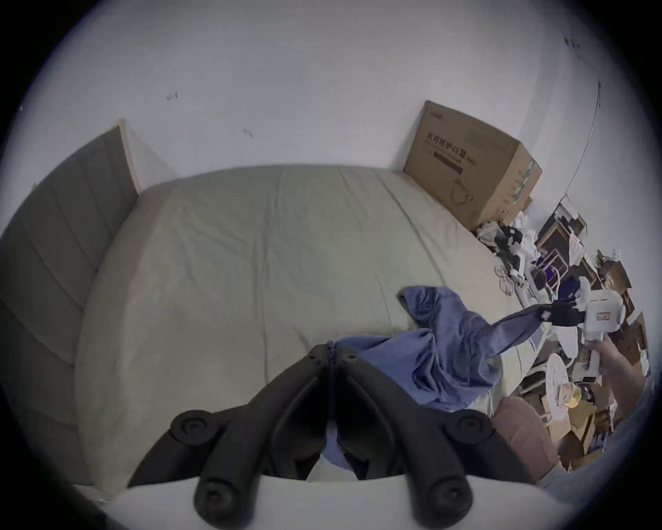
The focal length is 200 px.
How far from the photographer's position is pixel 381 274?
0.479 m

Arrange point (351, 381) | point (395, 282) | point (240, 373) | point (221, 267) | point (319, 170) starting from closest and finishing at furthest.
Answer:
point (351, 381), point (240, 373), point (221, 267), point (395, 282), point (319, 170)

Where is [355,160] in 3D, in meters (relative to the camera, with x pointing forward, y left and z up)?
(0.969, -0.131, 0.574)

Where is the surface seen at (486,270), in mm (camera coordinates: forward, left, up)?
(592, -587, -16)

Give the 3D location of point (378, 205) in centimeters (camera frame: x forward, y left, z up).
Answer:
(71.3, -18.0, 23.3)

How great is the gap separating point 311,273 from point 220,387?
301 millimetres

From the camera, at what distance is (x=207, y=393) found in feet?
0.790

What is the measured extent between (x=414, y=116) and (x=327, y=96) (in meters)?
0.535

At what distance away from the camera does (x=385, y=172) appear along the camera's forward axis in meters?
1.012

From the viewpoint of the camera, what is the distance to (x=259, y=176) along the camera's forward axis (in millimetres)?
734

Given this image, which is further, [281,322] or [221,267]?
[221,267]

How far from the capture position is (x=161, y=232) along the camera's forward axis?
44.9 centimetres

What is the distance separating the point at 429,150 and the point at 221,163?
3.525 feet

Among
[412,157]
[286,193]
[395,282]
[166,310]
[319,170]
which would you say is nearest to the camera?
[166,310]

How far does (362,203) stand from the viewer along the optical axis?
2.299 feet

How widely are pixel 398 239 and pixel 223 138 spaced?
0.829 metres

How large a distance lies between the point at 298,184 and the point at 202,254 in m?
0.459

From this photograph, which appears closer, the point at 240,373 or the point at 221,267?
the point at 240,373

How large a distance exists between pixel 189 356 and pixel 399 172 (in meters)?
1.286

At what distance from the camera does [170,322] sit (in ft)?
0.987

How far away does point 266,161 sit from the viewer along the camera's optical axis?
0.816 m

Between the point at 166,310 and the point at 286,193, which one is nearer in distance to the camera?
the point at 166,310

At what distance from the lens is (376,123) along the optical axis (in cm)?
82.8
